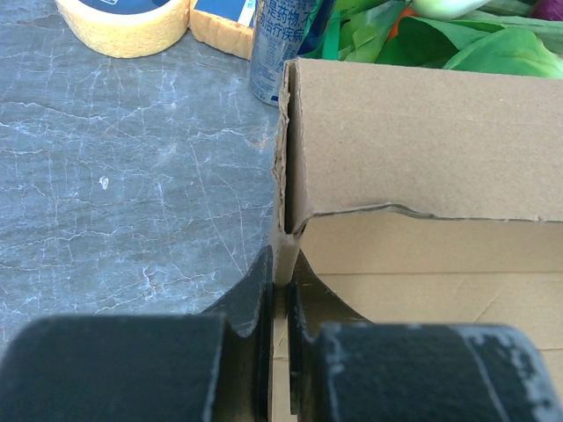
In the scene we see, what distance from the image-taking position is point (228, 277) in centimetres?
25.3

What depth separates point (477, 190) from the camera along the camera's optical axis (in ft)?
0.27

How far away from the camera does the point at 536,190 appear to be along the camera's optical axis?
0.279ft

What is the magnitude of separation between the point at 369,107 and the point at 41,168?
26.3 cm

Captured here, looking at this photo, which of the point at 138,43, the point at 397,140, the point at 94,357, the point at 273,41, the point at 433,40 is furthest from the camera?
the point at 138,43

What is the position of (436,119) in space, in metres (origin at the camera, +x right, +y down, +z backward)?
(0.041, -0.026, -0.094)

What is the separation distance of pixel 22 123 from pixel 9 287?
0.13m

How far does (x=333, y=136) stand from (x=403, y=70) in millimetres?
38

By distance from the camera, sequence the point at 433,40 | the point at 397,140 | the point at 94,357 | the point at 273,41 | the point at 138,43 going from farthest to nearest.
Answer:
1. the point at 138,43
2. the point at 433,40
3. the point at 273,41
4. the point at 397,140
5. the point at 94,357

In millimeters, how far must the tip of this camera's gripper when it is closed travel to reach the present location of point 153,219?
146

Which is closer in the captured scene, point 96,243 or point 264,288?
point 264,288

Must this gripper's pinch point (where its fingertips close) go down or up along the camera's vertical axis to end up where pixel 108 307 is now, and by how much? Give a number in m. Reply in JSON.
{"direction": "down", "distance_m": 0.046}

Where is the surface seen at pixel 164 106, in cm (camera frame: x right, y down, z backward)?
(-10.3, -8.8, -28.9)

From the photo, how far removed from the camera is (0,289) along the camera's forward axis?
22.7cm

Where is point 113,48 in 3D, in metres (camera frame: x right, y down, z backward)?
(-0.146, -0.137, -0.286)

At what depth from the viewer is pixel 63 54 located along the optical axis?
29.0cm

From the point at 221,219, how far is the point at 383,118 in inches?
7.55

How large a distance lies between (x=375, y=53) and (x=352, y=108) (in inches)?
8.10

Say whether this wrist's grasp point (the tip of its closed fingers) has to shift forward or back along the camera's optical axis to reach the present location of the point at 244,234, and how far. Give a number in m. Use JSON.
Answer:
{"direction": "forward", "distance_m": 0.115}

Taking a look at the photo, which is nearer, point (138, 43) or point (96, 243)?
point (96, 243)

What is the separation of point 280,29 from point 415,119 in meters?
0.17

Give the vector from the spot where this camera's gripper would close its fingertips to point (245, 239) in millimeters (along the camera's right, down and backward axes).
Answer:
(-29, 2, -114)

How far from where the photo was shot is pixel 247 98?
304 millimetres

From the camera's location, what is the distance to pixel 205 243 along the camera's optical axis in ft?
0.84

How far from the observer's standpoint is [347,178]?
8.1 cm

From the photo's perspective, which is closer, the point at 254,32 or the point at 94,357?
the point at 94,357

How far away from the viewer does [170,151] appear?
0.28m
